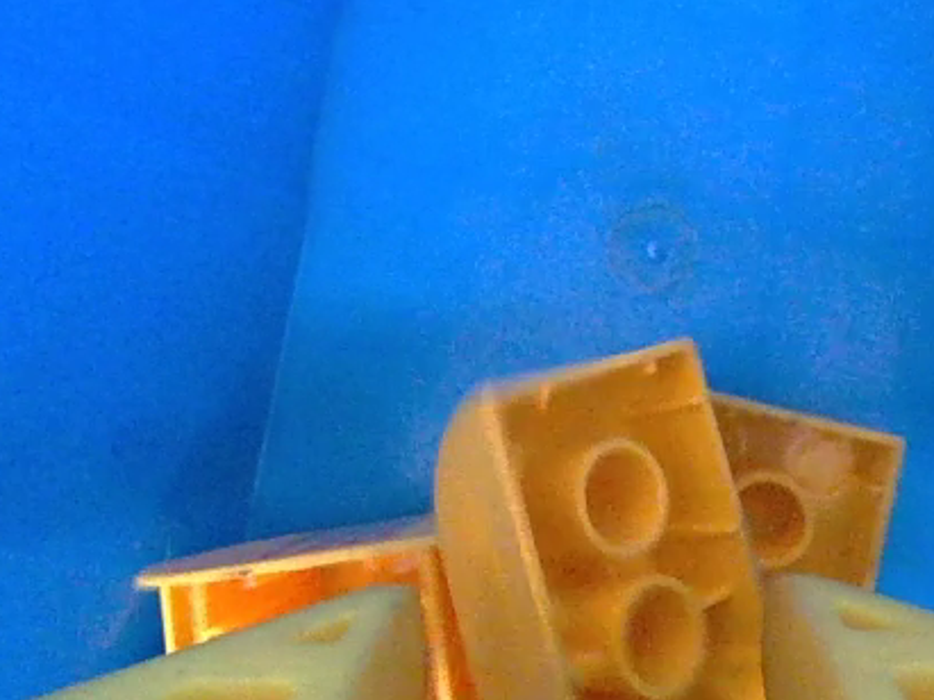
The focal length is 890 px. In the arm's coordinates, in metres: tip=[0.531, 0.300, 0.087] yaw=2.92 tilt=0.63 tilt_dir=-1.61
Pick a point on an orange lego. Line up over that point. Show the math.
Orange lego: pixel (616, 594)
Spot straight below the gripper: (597, 623)
Offset right in the image ≈ 0.003 m
Offset up in the image ≈ 0.004 m
Image right, in the arm's axes = (cos(yaw), sin(yaw)) = (cos(2.92), sin(2.92)) = (-0.976, 0.220)
Image up, in the arm's axes = (-sin(yaw), cos(yaw)) = (-0.220, -0.976)
Move = offset right · image right + offset up · image up = 0.003 · (-0.976, 0.220) + 0.004 · (-0.220, -0.976) = (-0.004, -0.003) m
Goal = tip + move = (0.531, 0.300) + (-0.004, -0.003) = (0.527, 0.297) m
Length of the move = √((-0.004)² + (-0.003)²) = 0.005 m
Lined up before the move (within 0.02 m)? 0.005 < 0.02, so yes
